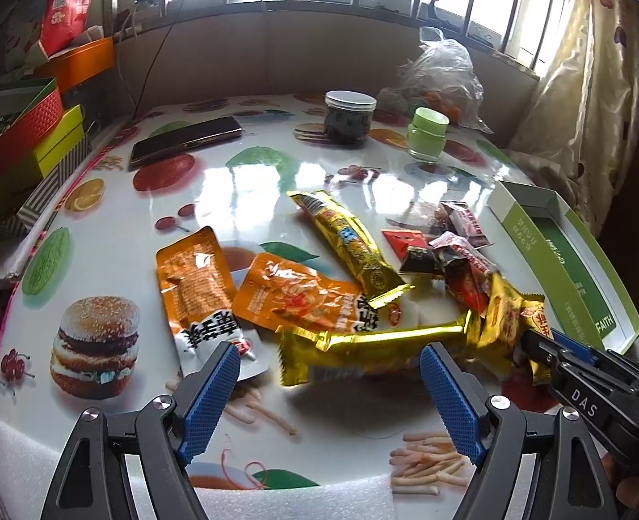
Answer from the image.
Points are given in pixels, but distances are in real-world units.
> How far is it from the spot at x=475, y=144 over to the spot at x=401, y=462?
520 millimeters
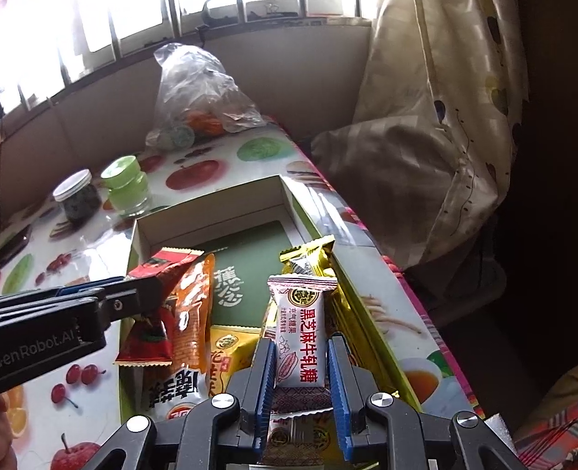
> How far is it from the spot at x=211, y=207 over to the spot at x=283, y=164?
136 millimeters
